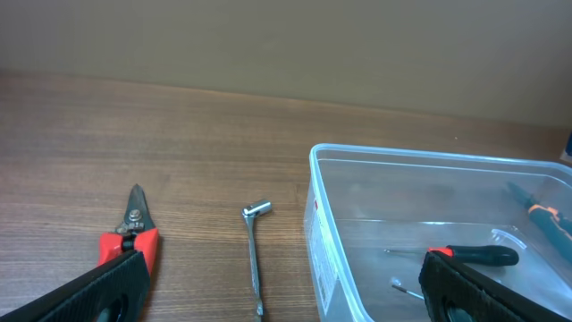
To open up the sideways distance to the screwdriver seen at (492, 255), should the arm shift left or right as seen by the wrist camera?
left

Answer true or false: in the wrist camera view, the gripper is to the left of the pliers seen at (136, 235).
false

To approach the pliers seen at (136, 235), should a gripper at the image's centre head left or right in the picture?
left

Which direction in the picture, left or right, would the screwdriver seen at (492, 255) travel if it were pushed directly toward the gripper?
left

